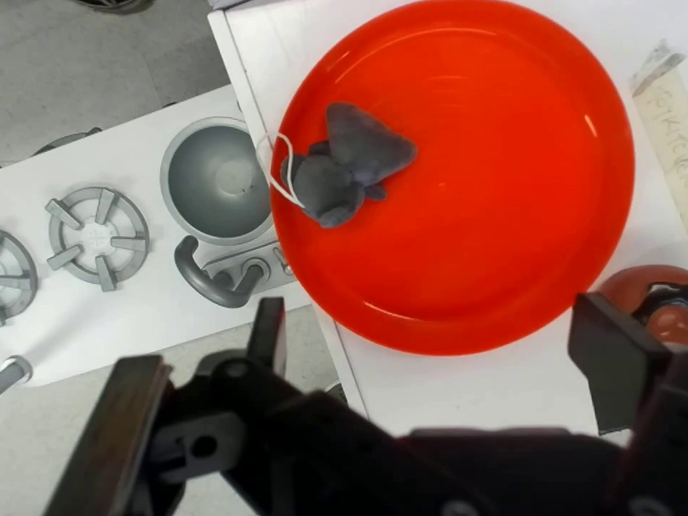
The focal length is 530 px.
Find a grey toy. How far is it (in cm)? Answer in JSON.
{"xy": [366, 153], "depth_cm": 25.8}
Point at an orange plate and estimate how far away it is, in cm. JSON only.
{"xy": [459, 262], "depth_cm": 29.4}
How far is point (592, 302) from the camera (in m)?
0.151
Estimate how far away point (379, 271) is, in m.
0.297
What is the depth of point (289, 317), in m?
1.195
